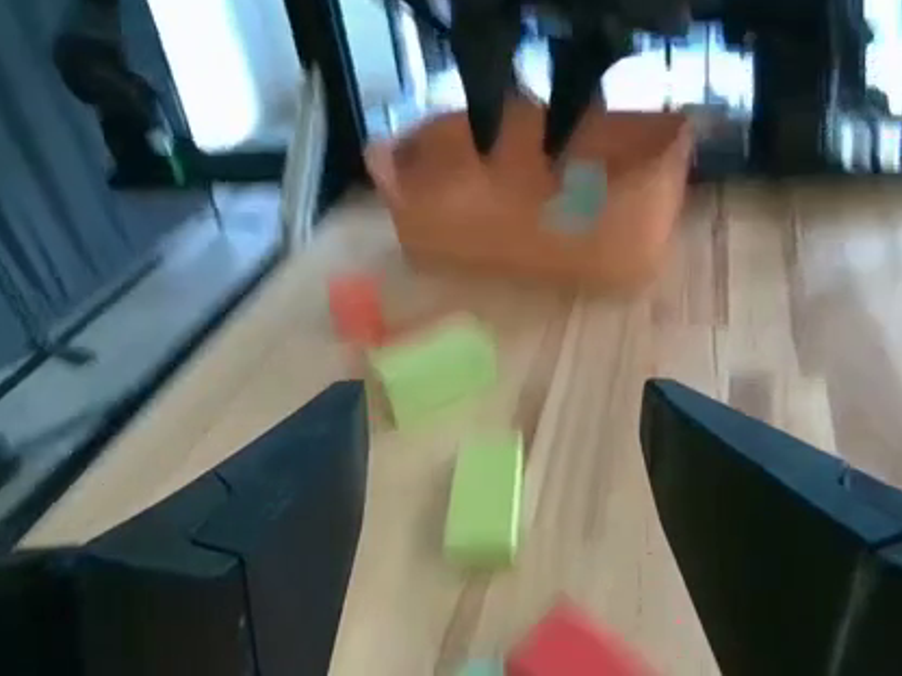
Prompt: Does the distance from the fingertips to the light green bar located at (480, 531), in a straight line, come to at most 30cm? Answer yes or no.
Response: yes

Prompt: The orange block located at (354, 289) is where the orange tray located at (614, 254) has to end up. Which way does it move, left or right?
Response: left

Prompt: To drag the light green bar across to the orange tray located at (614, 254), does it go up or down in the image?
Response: up

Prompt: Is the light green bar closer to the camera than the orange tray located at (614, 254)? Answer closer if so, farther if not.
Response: closer

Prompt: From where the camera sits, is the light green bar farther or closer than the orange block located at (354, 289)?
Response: closer

